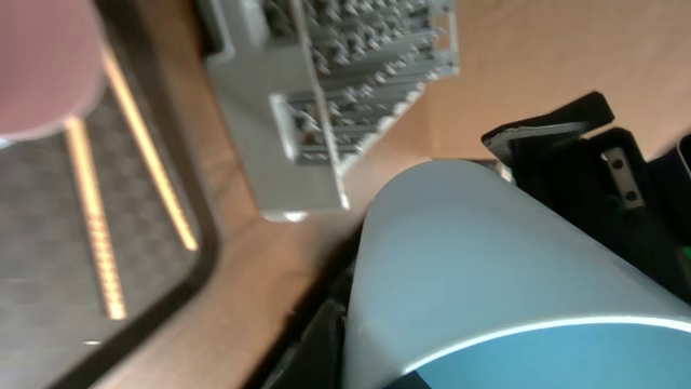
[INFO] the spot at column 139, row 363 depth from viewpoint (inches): 10.0
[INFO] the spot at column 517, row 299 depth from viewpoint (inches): 2.2
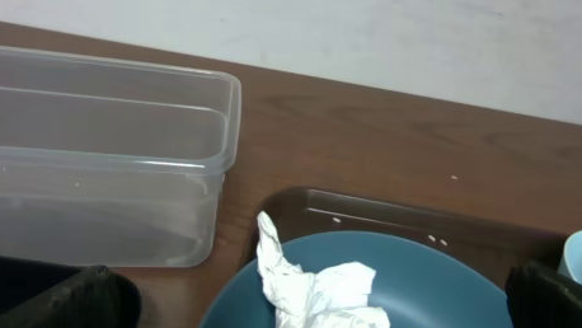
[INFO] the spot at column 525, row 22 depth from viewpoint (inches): 20.8
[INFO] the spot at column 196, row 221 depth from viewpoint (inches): 10.6
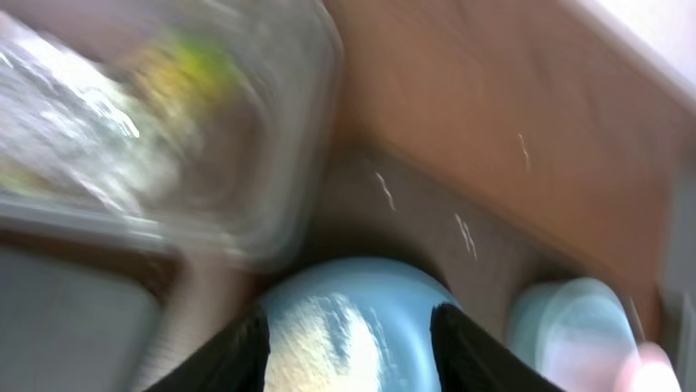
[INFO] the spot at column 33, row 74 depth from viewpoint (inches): 8.0
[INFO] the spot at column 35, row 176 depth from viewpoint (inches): 8.0
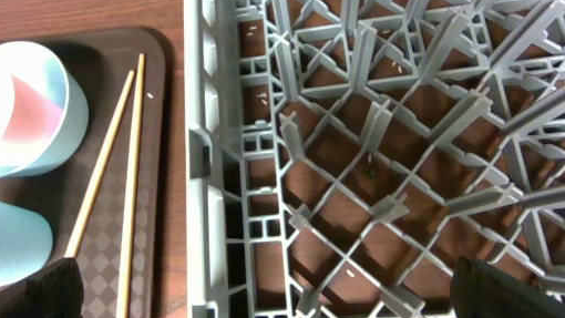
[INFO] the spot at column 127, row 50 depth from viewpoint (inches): 13.2
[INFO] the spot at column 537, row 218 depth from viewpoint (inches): 9.8
